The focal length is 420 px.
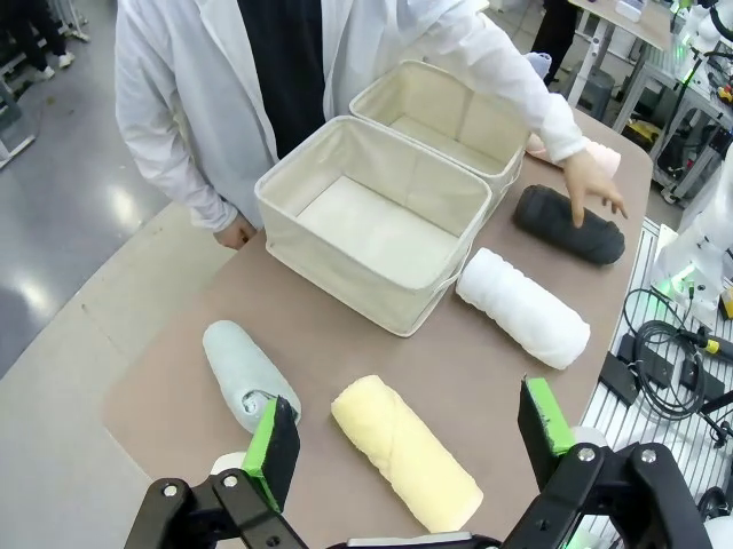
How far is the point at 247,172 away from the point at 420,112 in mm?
381

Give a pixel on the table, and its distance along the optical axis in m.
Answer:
(172, 342), 0.570 m

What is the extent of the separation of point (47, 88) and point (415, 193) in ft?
11.519

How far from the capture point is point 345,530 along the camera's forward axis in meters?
0.457

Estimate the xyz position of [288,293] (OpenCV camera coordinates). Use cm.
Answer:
(-11.8, 2.0, 62.3)

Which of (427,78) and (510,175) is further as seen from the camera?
(427,78)

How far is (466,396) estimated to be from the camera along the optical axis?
0.554 m

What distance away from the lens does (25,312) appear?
4.820 ft

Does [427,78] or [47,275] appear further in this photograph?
[47,275]

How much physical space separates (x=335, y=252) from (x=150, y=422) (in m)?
0.355

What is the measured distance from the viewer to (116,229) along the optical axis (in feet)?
5.655

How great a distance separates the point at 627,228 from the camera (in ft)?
2.410

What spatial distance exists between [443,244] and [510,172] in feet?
0.534

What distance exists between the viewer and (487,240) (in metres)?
0.691

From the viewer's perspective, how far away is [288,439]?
0.127 metres

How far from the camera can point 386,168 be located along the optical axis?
66.4 cm

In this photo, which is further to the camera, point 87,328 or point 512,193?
point 87,328

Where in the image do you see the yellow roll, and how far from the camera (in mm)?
(407,469), 440 mm

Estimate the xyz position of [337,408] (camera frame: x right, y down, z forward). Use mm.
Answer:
(-34, 155, 482)
